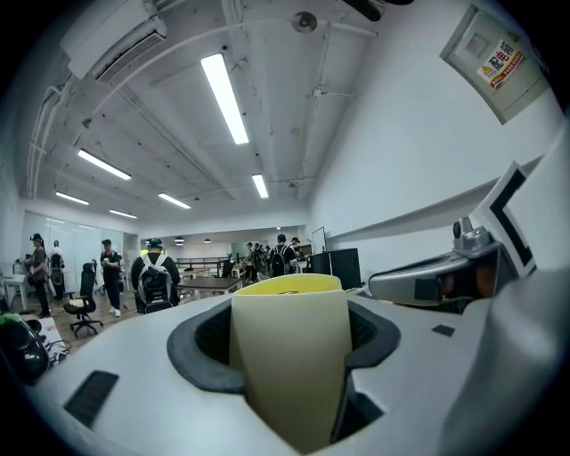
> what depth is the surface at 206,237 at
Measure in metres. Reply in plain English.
The surface at 206,237 sits about 5.49 metres away.
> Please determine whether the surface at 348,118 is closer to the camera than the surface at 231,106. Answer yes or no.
no
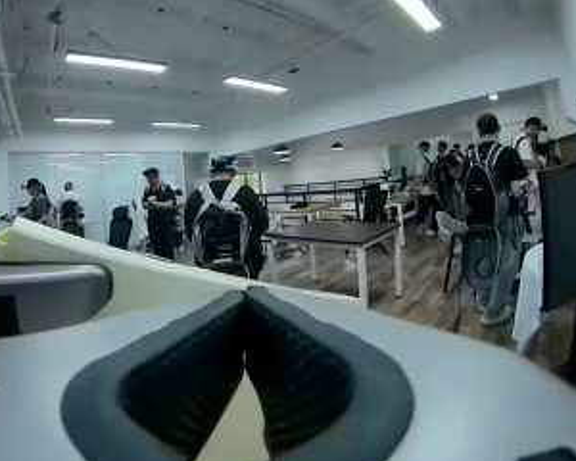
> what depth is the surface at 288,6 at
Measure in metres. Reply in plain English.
The surface at 288,6 sits about 2.84 metres away.
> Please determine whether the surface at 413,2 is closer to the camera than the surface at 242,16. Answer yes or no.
yes
